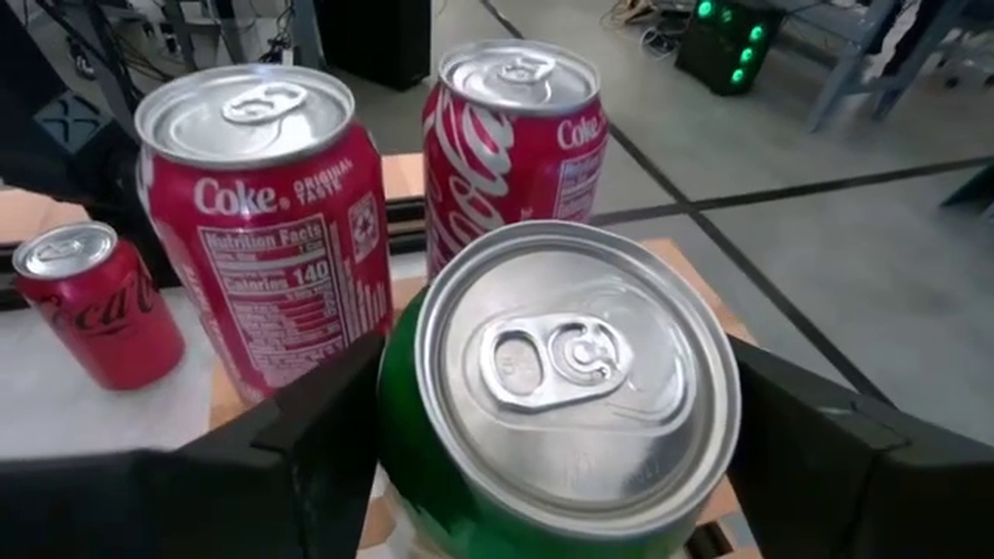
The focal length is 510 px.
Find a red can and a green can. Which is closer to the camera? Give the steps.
Red can: at (84, 280), depth: about 31.1 cm
Green can: at (561, 398), depth: about 8.0 cm
Comparison: 8.0 < 31.1
Answer: green can
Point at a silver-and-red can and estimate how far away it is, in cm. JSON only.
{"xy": [260, 173], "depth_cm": 11.9}
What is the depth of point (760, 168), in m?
2.328
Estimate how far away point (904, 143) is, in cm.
265.6
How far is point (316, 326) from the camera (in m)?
0.150
